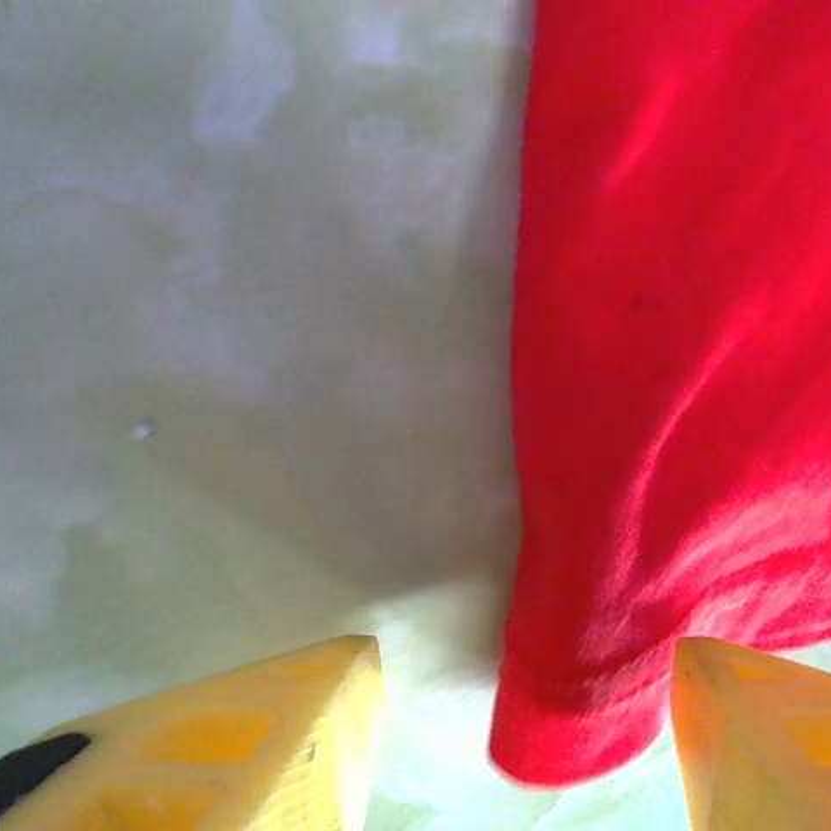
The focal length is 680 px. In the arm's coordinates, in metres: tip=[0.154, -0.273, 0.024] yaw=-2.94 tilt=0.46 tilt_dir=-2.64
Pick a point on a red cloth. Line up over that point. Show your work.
Red cloth: pixel (792, 293)
Going straight down, the gripper lands at: (492, 580)
Error right in the picture ≈ 0.045 m
Error up in the picture ≈ 0.043 m
Picture right, in the arm's axes = (cos(yaw), sin(yaw)) = (cos(-2.94), sin(-2.94)) = (-0.980, -0.200)
Picture up, in the arm's axes = (-sin(yaw), cos(yaw)) = (0.200, -0.980)
Move = error right × picture right + error up × picture up = 0.045 × (-0.980, -0.200) + 0.043 × (0.200, -0.980) = (-0.036, -0.051) m
New position = tip + move = (0.154, -0.273) + (-0.036, -0.051) = (0.118, -0.324) m
Length of the move = √((-0.036)² + (-0.051)²) = 0.062 m
Lined up before moving (within 0.02 m)? 0.062 ≥ 0.02, so no
